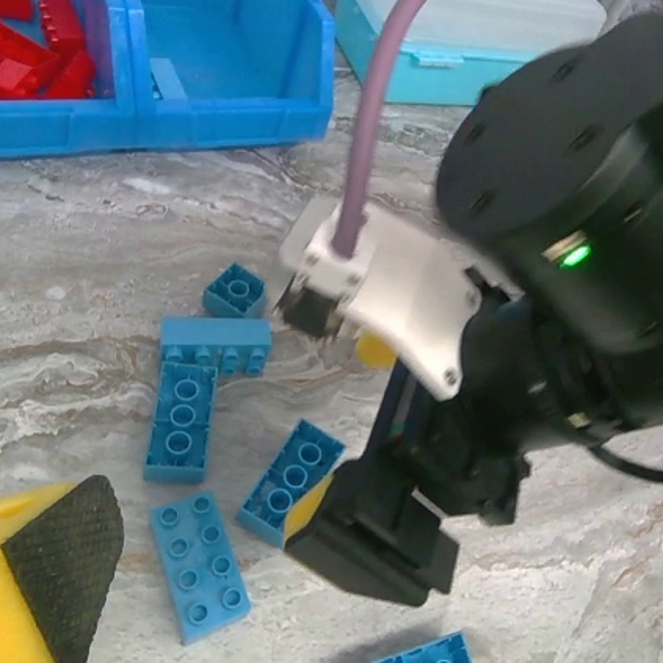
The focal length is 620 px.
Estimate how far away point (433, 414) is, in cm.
21.4
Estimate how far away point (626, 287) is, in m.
0.15
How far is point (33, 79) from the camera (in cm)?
44.0
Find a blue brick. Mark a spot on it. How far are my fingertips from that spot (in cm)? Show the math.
Where the fingertips would meet: at (412, 519), depth ≈ 9.3 cm
Blue brick: at (210, 596), depth ≈ 29.1 cm
Ahead = object depth - fingertip depth = 29.1 - 9.3 = 19.8 cm
Right of the fingertips ≈ -9.3 cm
Down from the fingertips ≈ 11.2 cm
Straight-line distance = √(ahead² + right² + down²) = √(19.8² + (-9.3)² + 11.2²) = 24.6 cm
